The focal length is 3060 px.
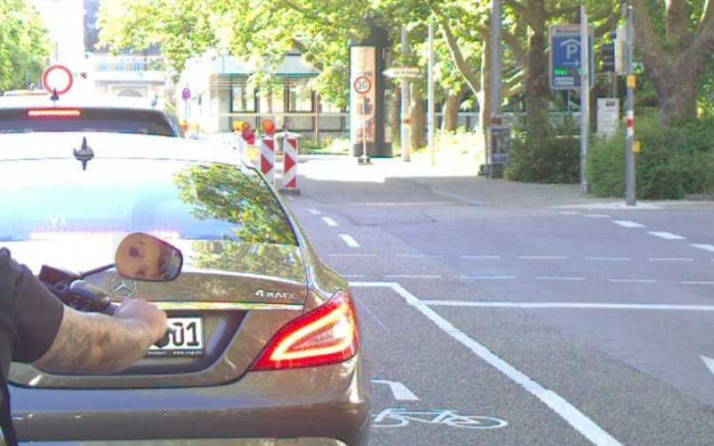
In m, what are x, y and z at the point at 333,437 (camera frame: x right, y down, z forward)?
(-0.08, 0.68, 9.75)

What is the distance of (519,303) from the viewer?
25144 mm

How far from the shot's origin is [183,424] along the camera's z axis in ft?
31.5

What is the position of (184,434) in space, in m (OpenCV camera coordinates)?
(-0.54, 0.66, 9.60)

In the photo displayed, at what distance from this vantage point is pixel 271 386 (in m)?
9.70

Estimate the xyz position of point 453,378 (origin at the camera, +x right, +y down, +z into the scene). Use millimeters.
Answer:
(556, 888, 17687)

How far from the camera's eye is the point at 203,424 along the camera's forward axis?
31.5 ft

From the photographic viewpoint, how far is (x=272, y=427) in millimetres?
9688

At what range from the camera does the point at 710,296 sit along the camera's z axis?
26.6 metres

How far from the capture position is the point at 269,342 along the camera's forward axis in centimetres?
980

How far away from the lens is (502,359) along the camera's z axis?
764 inches

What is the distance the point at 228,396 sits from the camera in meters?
9.66

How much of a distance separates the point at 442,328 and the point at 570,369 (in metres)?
3.20
